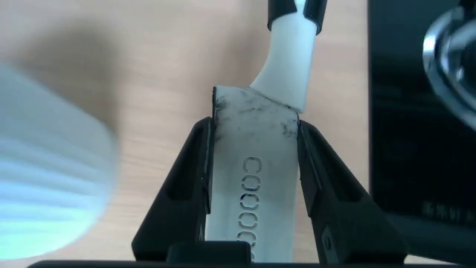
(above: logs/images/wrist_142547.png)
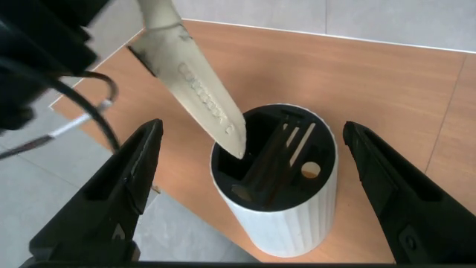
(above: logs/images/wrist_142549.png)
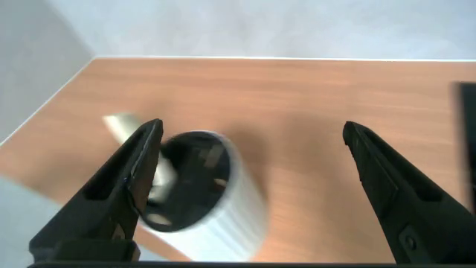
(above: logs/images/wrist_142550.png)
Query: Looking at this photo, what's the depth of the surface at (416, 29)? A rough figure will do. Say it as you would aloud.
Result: fifty-one centimetres
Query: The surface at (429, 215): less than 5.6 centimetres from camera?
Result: no
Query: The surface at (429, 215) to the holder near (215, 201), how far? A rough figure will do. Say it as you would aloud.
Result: twenty-four centimetres
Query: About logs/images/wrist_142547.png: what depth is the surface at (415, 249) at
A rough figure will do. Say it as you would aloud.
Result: twenty-six centimetres
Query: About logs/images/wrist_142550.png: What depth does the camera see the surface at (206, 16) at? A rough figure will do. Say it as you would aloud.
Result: sixty-nine centimetres
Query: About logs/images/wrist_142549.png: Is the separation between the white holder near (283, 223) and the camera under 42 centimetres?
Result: yes
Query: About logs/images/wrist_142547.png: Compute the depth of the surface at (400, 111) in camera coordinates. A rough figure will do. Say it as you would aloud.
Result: thirty-two centimetres
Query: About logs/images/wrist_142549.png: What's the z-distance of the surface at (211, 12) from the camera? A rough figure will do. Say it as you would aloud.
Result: eighty-nine centimetres
